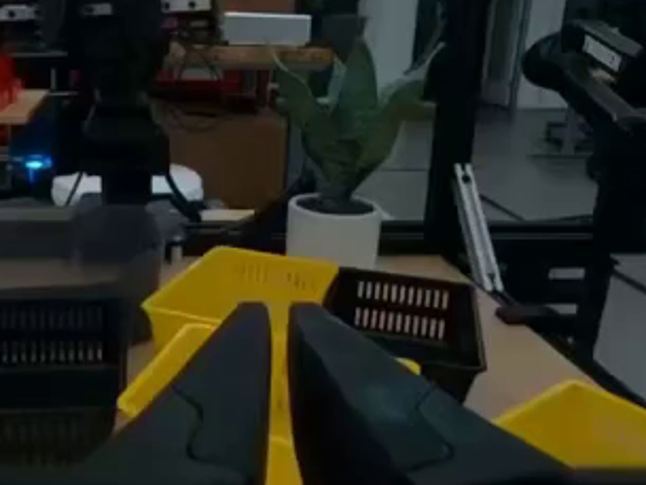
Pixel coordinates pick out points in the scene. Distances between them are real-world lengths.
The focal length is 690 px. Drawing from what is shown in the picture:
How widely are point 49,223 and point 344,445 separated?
26.67 inches

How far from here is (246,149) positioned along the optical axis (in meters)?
2.382

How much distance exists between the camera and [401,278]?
0.569 m

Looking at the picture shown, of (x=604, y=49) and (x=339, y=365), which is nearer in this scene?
(x=339, y=365)

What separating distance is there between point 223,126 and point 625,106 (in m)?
1.691

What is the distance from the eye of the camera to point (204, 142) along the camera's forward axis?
2356mm

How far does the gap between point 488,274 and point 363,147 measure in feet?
0.618

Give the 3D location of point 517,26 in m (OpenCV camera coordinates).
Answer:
(1.227, -1.386, 4.552)

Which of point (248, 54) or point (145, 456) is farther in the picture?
point (248, 54)

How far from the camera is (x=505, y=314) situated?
2.148 feet

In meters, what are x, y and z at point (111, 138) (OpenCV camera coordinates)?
(-0.215, -0.105, 0.672)

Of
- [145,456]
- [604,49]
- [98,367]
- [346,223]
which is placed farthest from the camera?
[604,49]

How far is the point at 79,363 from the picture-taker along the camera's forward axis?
0.499m

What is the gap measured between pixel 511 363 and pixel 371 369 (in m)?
0.517

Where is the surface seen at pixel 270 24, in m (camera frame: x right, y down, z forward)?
(-0.175, -0.707, 2.199)

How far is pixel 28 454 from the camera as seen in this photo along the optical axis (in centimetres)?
37.0

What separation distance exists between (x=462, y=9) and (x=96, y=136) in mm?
396

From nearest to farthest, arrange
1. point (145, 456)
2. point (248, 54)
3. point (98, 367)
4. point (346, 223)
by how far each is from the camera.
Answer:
point (145, 456), point (98, 367), point (346, 223), point (248, 54)

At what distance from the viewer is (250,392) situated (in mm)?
73

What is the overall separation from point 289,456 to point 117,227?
1.243 feet

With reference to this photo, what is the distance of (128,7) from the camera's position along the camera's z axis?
51.8 cm

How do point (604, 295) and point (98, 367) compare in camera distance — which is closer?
point (98, 367)

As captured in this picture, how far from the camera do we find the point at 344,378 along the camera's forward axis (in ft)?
0.265
